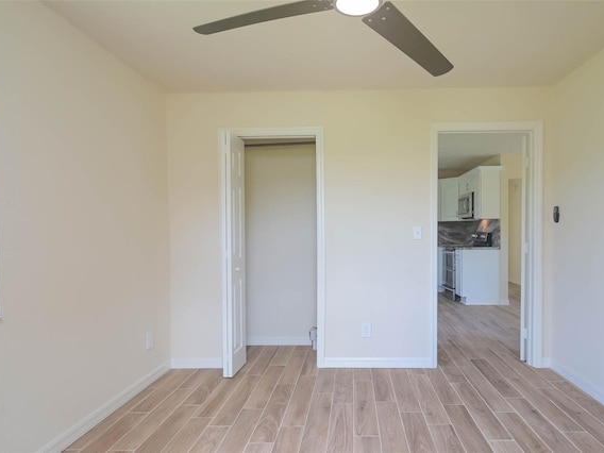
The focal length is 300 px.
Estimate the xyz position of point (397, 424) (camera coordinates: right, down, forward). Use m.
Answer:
(0.61, 1.27, 1.92)

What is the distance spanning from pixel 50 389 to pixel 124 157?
1534mm

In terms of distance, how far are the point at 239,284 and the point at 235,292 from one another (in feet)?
0.44

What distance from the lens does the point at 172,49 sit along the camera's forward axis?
6.94 feet

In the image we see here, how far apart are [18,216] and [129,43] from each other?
130 cm

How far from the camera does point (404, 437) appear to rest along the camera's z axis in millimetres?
1807

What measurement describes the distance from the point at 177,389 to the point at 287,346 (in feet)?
3.99

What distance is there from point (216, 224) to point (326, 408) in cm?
175

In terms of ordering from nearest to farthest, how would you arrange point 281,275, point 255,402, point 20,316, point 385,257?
point 20,316, point 255,402, point 385,257, point 281,275

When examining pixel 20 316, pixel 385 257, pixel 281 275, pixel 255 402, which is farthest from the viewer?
pixel 281 275

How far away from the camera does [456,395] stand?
2.25 m

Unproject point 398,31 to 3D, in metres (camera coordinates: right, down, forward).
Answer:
(0.42, -0.86, 1.32)

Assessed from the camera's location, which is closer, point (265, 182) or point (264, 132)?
point (264, 132)

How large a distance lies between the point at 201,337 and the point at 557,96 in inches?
149

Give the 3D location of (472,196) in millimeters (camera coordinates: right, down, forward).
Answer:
(2912, -517, 5086)

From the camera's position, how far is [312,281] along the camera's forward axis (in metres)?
3.40

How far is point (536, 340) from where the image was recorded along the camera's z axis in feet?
8.64

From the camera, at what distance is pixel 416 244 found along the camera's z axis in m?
2.69

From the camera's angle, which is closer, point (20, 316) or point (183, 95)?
point (20, 316)

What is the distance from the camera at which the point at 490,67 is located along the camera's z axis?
7.50 feet

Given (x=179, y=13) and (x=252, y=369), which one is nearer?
(x=179, y=13)

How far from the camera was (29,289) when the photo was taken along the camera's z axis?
1.61 m

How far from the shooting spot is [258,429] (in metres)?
1.93
